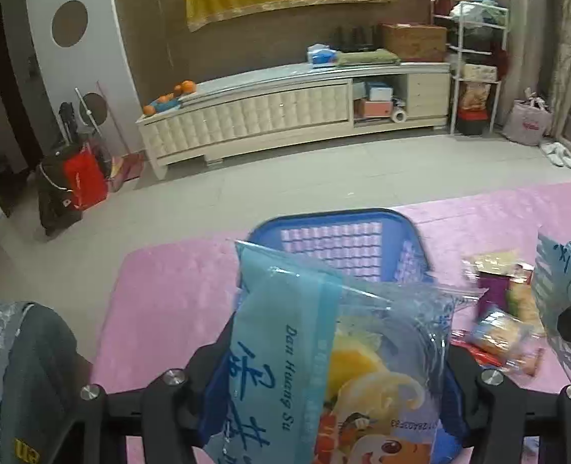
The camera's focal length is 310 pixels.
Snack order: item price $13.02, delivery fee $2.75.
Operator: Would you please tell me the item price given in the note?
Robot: $13.02
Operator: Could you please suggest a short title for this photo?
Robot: Gripper lifting a snack packet
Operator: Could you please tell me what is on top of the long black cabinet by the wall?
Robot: The long cabinet by the wall is actually cream, not black, and it has some boxes and folded items on top.
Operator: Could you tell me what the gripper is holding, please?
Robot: It is holding a shiny light blue packet with food pictured on it.
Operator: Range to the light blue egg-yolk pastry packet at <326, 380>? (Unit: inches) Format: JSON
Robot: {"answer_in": 3.1}
